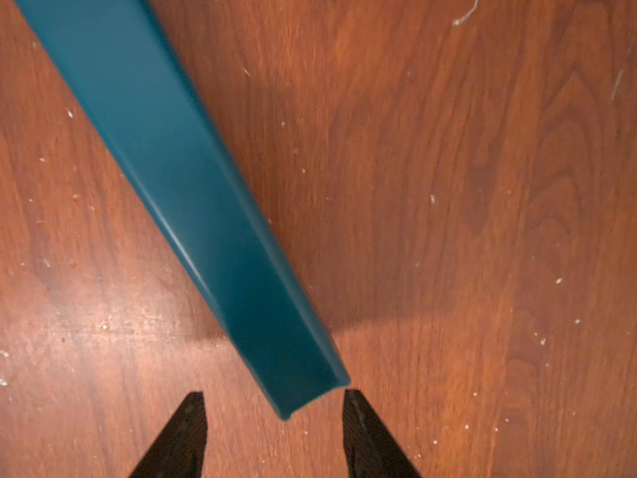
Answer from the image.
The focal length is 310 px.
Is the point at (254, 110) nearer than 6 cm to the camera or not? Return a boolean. False
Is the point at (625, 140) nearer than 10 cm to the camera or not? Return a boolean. False
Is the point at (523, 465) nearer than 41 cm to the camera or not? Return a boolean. True
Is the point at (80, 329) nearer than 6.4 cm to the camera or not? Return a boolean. False
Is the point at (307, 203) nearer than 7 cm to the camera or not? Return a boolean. False
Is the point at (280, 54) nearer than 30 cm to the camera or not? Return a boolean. True
